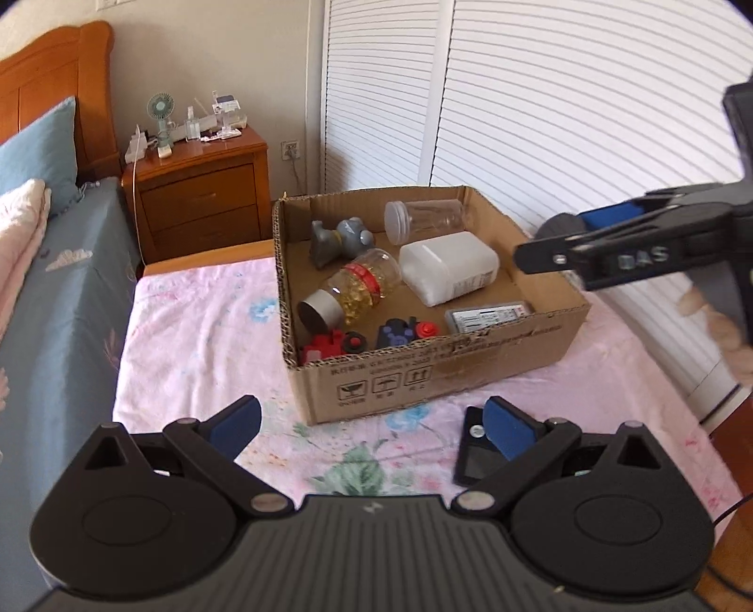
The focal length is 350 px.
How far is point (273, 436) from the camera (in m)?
0.249
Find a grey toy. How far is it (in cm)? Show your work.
Pixel: (351, 238)
Endpoints: (310, 246), (367, 229)
Size in the image = √((367 − 310)² + (246 − 229)²) = 59 px
Actual size ≈ 6.3 cm
Depth = focal length × actual size ÷ size in the image = 350 × 6.3 ÷ 59 = 37.4 cm
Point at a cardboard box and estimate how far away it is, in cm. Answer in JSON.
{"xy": [385, 379], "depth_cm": 23.8}
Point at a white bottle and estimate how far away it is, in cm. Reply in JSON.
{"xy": [443, 269], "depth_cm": 31.5}
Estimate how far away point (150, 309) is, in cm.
33.4
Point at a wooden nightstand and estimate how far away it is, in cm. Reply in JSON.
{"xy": [202, 198], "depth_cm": 96.6}
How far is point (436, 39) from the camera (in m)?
0.606
